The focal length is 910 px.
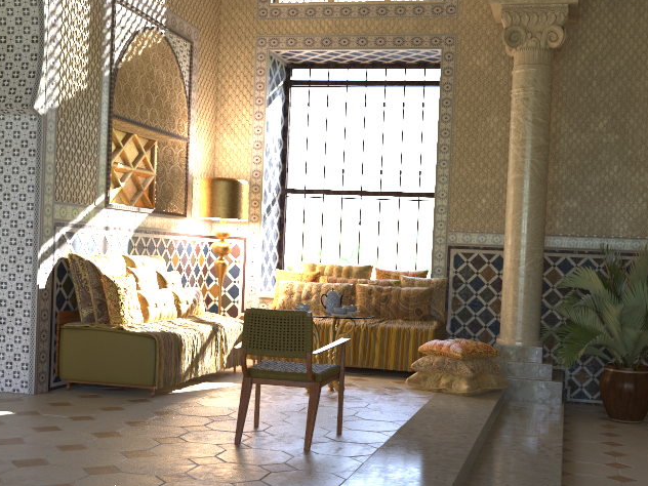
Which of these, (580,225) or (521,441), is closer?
(521,441)

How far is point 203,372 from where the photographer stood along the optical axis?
1144 centimetres

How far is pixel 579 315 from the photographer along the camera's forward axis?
1215cm

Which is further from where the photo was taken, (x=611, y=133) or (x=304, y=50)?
(x=304, y=50)

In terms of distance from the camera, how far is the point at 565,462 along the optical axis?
9.36 m

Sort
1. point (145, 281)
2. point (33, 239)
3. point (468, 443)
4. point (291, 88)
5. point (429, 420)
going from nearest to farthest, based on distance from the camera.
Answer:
point (468, 443)
point (429, 420)
point (33, 239)
point (145, 281)
point (291, 88)

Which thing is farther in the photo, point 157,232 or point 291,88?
point 291,88

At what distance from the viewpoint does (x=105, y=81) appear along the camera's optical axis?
11.6 metres

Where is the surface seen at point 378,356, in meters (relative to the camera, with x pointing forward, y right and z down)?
(12.91, 0.79, 1.62)

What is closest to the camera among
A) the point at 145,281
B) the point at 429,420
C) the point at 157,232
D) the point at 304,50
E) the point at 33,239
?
the point at 429,420

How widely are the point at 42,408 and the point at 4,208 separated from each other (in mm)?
2386

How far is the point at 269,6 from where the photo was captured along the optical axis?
14.9 meters

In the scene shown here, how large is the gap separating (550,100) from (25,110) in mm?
7090

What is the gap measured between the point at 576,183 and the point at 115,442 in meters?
8.39

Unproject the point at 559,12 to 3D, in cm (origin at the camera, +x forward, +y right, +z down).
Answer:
(1267, 328, -321)

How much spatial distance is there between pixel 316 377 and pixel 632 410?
5686mm

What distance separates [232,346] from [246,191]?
2.77 metres

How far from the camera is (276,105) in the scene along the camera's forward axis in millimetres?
15348

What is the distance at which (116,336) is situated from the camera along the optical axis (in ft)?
34.0

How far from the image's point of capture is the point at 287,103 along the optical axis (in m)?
15.8

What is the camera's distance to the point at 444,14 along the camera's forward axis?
1414 cm

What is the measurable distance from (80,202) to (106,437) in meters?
3.86

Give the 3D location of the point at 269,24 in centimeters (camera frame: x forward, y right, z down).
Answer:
(1489, -88, -352)
